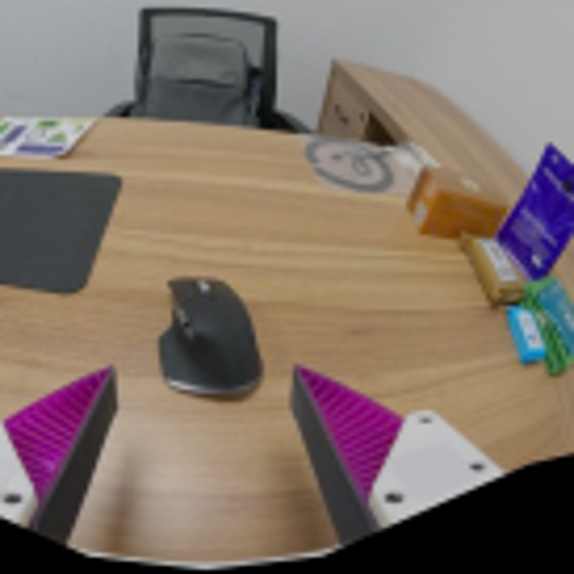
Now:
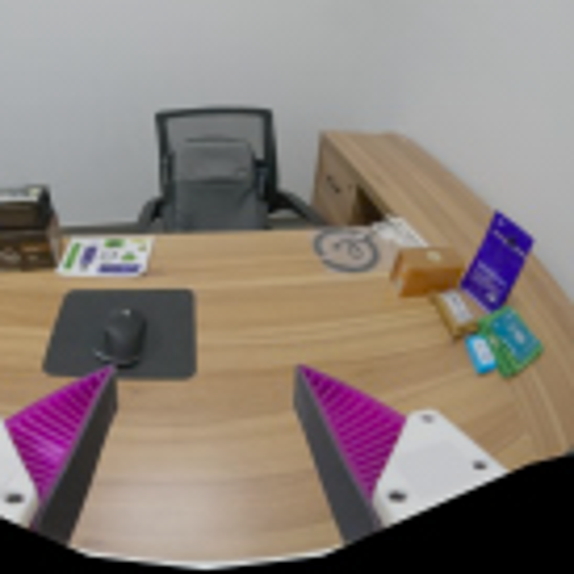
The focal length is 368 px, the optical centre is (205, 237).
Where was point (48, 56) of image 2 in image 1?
out of view
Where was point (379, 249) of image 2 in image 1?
[392, 171]
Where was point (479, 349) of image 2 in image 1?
[525, 326]
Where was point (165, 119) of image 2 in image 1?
[151, 15]
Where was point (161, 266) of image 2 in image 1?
[93, 148]
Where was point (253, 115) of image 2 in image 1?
[254, 22]
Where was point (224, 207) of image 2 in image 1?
[205, 114]
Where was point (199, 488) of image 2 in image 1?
hidden
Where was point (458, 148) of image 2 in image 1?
[488, 101]
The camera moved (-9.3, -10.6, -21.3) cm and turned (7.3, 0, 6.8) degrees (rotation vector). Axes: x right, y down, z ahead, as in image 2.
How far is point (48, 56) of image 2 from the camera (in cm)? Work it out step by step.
Match in image 1: out of view, so can't triangulate
Depth ≈ 157.5 cm
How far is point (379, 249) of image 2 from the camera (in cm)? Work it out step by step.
Match in image 1: (392, 171)
Lens distortion: too large to triangulate
Depth ≈ 80.1 cm
